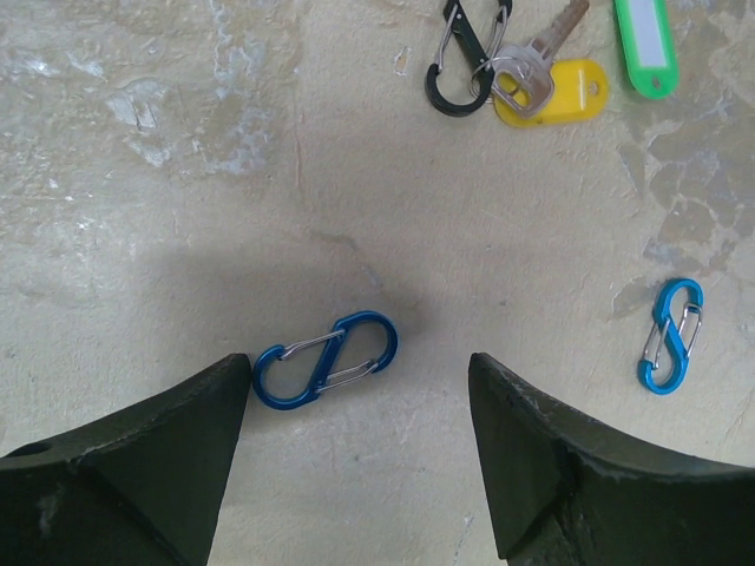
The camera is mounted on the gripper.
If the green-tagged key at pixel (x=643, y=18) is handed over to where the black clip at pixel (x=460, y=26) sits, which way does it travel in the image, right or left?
left

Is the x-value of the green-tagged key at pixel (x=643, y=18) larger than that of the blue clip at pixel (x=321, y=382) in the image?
yes

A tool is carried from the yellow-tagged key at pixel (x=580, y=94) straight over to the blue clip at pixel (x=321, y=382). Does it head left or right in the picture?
left

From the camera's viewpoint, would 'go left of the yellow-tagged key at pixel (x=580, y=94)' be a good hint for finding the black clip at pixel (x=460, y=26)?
yes

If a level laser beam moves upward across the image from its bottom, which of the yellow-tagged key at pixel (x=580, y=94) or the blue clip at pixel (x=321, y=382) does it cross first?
the blue clip

